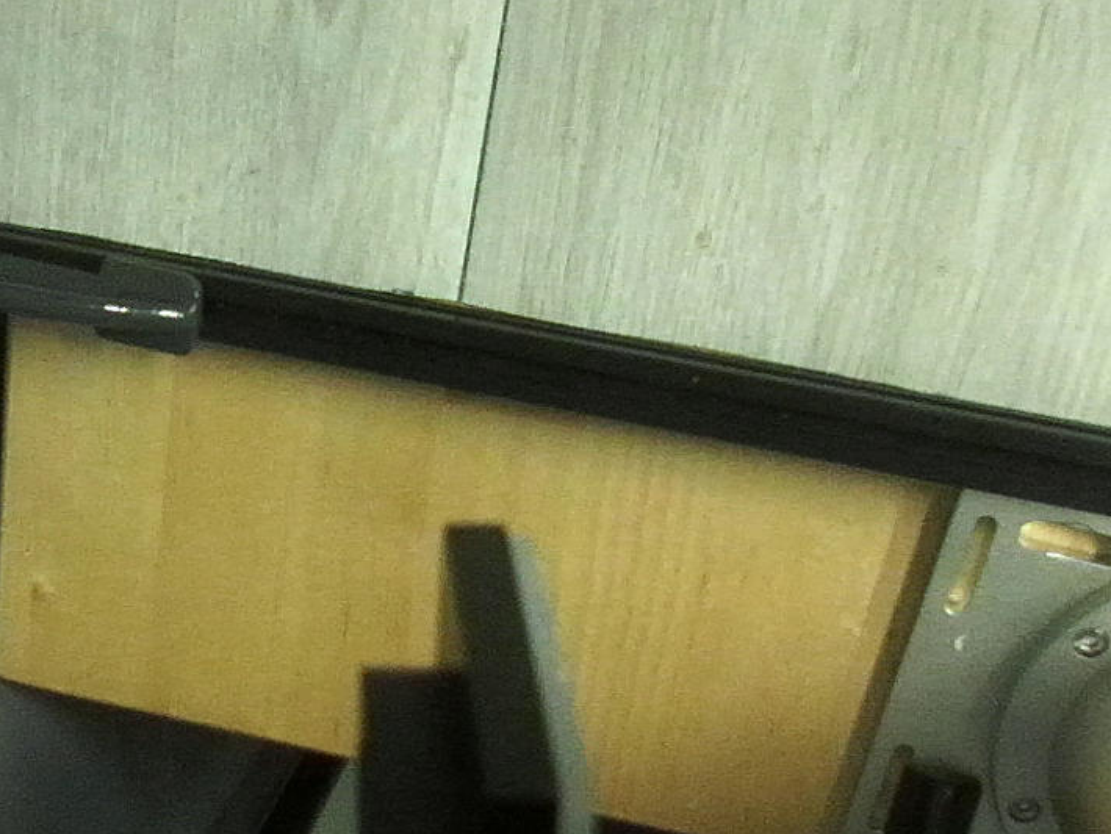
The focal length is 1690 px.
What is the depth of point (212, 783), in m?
0.78
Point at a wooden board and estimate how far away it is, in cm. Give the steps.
Location: (237, 485)
Endpoints: (5, 486), (884, 676)
Span in pixels = √((884 − 5)² + (676 − 486)²) = 899 px
True span ≈ 28.9 cm
Depth = focal length × true span ÷ span in pixels = 1690 × 28.9 ÷ 899 = 54.3 cm
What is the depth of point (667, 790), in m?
0.54
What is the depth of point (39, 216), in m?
0.53
